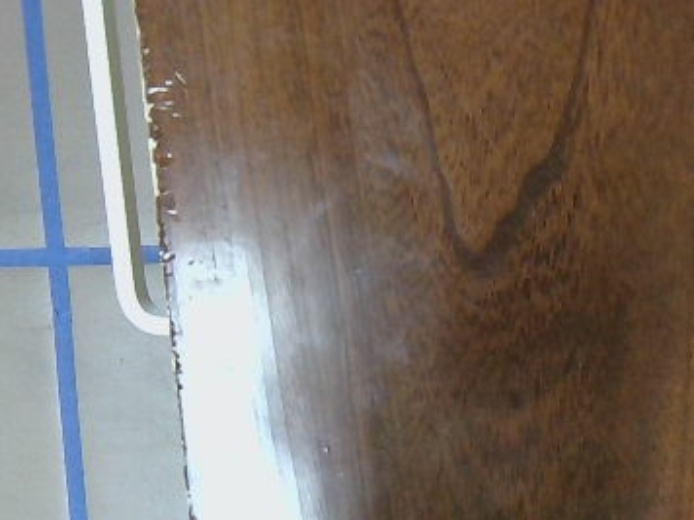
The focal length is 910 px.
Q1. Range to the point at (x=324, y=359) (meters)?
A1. 0.289 meters, roughly.

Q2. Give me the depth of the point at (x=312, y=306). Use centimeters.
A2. The camera is 28.8 centimeters from the point at (x=312, y=306).

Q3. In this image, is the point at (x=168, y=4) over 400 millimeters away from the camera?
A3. no

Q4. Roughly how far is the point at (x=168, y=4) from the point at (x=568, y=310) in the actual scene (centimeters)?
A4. I get 15.1 centimeters.

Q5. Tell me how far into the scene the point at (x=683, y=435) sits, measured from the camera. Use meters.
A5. About 0.277 meters from the camera.

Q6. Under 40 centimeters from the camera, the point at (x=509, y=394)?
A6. yes

